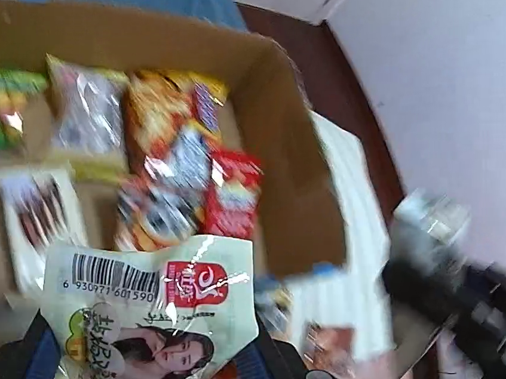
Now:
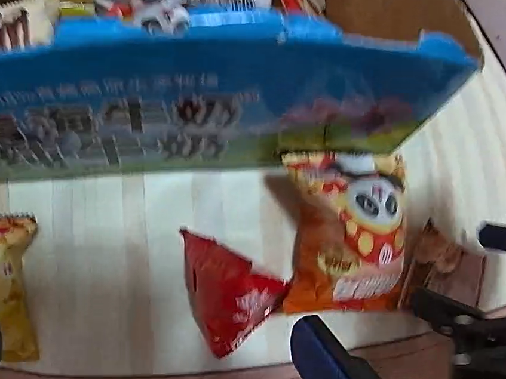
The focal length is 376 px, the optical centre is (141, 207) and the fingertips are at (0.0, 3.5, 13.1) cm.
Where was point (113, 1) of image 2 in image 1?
[133, 198]
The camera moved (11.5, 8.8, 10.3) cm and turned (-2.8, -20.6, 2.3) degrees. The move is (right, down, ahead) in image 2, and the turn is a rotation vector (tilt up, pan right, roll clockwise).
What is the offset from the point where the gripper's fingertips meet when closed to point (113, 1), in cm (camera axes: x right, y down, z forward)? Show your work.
Match in image 1: (133, 198)
Lens distortion: too large to triangulate
Depth by eye ≈ 18.3 cm
Right of the camera ≈ -1.5 cm
Down from the camera ≈ -11.3 cm
From the fingertips = (right, down, depth) - fingertips = (-1.5, -11.3, 18.3) - (0.0, 3.5, 13.1) = (-1.5, -14.8, 5.2) cm
If I closed now, would that point be between the fingertips? no
